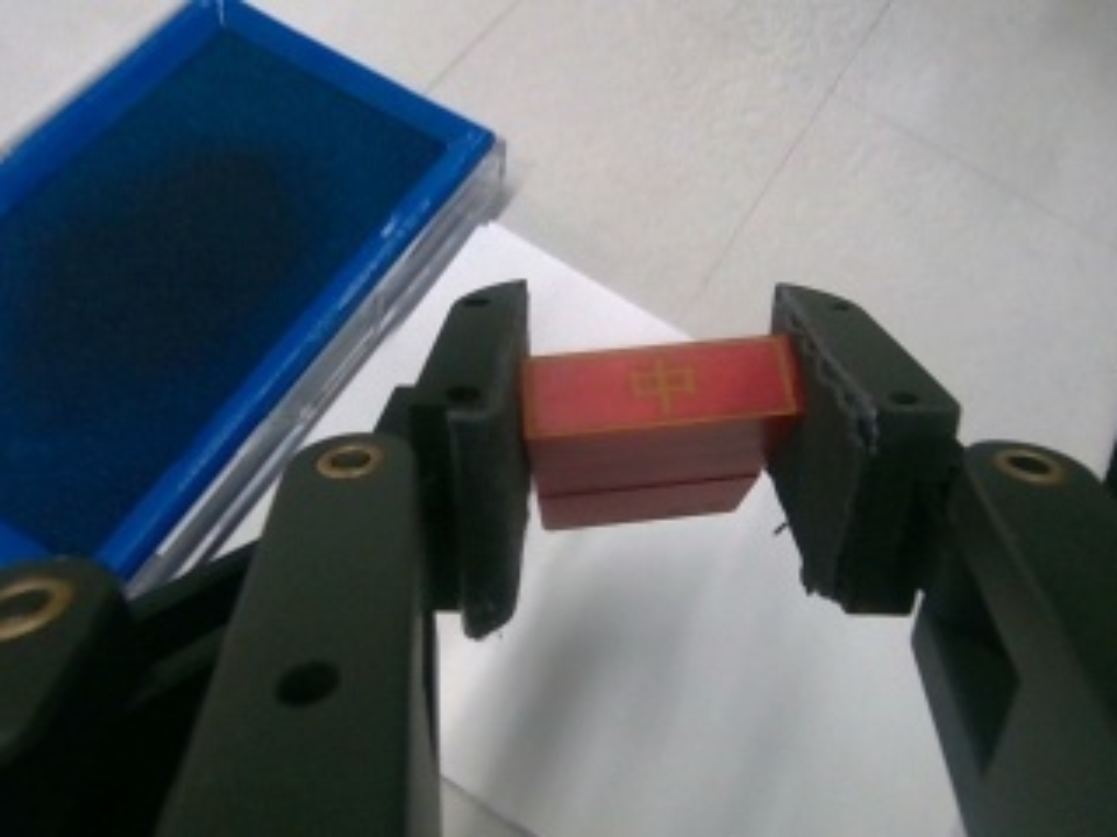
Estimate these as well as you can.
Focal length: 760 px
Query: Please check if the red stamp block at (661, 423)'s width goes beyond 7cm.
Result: no
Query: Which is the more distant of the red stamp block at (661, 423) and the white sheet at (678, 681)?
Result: white sheet
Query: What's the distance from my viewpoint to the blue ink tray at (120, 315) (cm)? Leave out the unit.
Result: 15.2
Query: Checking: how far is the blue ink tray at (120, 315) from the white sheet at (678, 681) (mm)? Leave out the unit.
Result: 134
